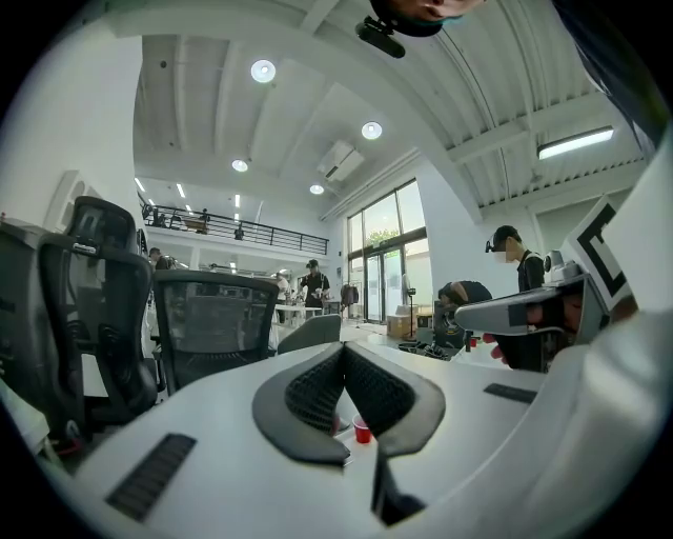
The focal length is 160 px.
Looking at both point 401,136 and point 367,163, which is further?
point 367,163

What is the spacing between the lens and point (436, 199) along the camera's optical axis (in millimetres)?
3302

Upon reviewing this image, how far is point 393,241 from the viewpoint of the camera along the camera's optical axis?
4.494 meters

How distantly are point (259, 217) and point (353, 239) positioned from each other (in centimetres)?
346.5

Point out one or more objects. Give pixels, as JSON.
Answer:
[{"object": "small red cup", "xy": [362, 430]}]

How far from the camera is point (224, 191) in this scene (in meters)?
4.111

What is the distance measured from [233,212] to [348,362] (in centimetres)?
597.9

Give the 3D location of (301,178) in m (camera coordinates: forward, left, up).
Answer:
(5.070, 1.313, 3.089)

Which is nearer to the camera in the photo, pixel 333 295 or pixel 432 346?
pixel 432 346

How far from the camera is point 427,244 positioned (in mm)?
3777

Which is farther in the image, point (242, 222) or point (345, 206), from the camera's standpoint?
point (345, 206)

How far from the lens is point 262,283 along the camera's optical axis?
1.844 feet

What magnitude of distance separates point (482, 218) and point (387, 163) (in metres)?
2.944

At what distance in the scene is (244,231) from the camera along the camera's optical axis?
15.333ft

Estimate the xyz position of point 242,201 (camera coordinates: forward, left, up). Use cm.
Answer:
(465.4, 324.8, 218.9)

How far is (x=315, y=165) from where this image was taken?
4.613 meters

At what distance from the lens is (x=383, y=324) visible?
173.92 inches

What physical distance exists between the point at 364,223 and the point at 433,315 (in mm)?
3896
